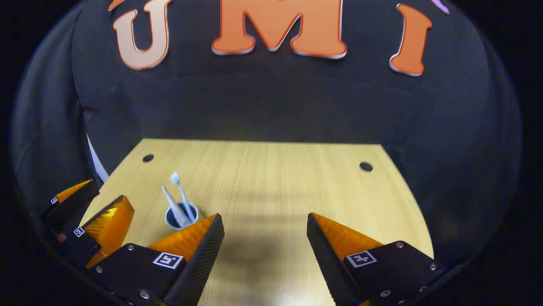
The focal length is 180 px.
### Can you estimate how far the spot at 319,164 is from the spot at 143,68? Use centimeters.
67.6 centimetres.

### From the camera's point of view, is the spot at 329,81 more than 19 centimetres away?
Yes.

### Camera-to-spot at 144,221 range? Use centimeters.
34.4 centimetres.

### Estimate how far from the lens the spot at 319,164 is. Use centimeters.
55.6 centimetres.

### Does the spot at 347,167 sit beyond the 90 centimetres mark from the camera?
No.

